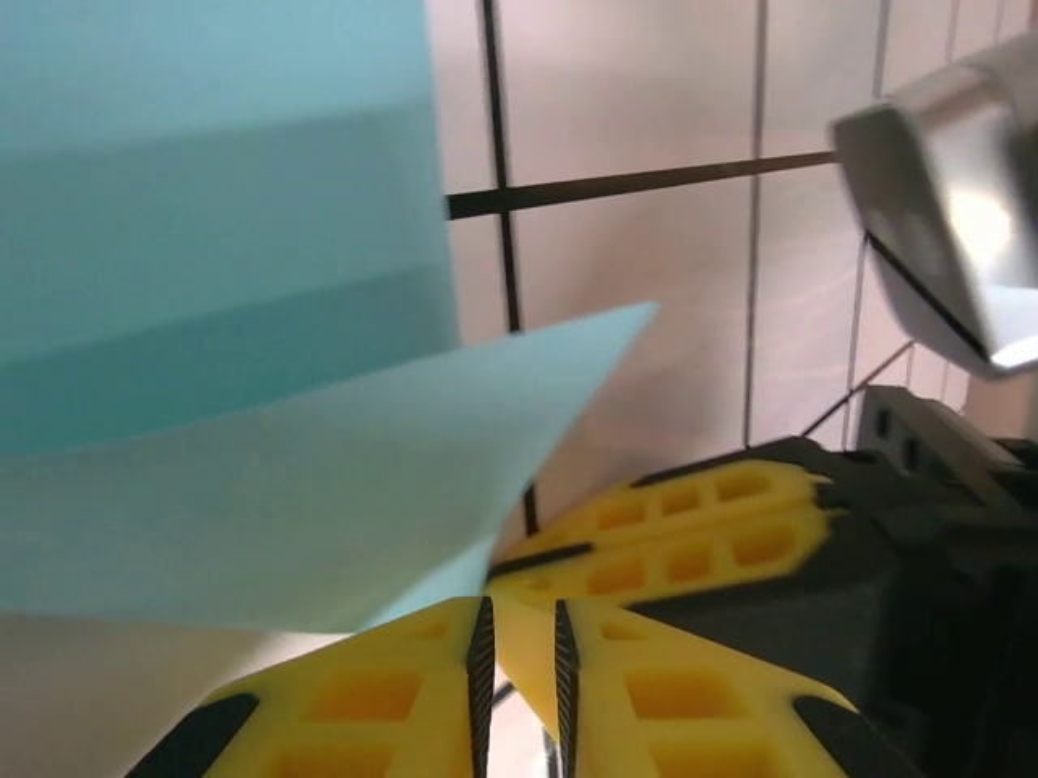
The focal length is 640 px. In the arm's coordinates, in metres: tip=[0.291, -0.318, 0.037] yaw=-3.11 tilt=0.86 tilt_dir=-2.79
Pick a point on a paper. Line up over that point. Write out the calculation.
Paper: at (336, 509)
Going straight down, the gripper lands at: (410, 566)
Gap right in the picture ≈ -0.013 m
Gap up in the picture ≈ 0.014 m
Picture right, in the arm's axes = (cos(yaw), sin(yaw)) = (cos(-3.11), sin(-3.11)) = (-1.000, -0.032)
Picture up, in the arm's axes = (-sin(yaw), cos(yaw)) = (0.032, -1.000)
Move = gap right · picture right + gap up · picture up = -0.013 · (-1.000, -0.032) + 0.014 · (0.032, -1.000) = (0.013, -0.014) m
New position = tip + move = (0.291, -0.318) + (0.013, -0.014) = (0.304, -0.332) m
Distance to move = √(0.013² + (-0.014)²) = 0.019 m
Lined up to begin with (within 0.02 m)? 0.019 < 0.02, so yes
